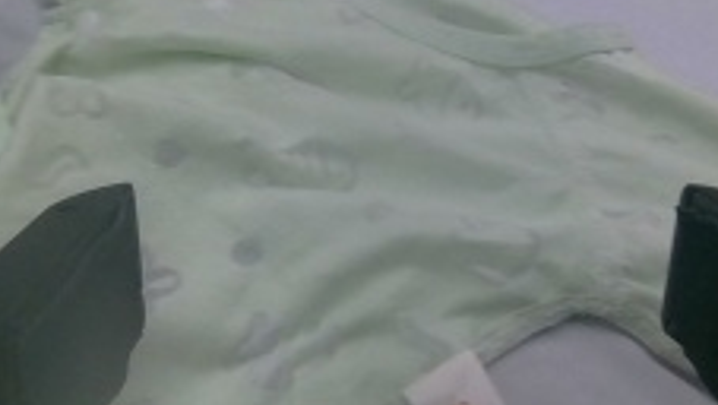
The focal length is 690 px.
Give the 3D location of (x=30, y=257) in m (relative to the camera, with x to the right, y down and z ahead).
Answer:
(-0.038, 0.006, 0.078)

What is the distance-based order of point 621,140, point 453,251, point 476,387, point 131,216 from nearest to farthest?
point 131,216 → point 476,387 → point 453,251 → point 621,140

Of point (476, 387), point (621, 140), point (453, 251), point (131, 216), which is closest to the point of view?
point (131, 216)

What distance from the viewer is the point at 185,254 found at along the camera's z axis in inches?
7.24

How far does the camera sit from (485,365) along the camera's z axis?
16.9 cm

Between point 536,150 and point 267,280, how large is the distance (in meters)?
0.089

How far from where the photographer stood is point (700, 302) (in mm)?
93

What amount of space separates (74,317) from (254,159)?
0.131 m

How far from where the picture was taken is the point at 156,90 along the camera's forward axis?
0.709 ft

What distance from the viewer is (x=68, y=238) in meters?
0.083

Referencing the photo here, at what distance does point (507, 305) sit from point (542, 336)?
11 mm

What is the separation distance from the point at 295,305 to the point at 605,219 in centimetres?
8.9

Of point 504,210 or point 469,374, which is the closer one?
point 469,374

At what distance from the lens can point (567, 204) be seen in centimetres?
19.6

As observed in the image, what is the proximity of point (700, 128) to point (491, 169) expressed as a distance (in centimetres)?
6.9

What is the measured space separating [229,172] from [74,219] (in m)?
0.113

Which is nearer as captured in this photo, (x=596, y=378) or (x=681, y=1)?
(x=596, y=378)

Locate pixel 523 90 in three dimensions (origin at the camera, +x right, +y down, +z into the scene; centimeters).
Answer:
(5.3, -3.7, 22.4)

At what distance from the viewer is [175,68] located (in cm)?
22.0

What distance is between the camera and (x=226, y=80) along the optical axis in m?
0.218

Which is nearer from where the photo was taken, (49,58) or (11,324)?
(11,324)

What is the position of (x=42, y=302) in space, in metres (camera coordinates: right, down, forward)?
(-0.032, 0.010, 0.068)

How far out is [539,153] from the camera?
0.207m
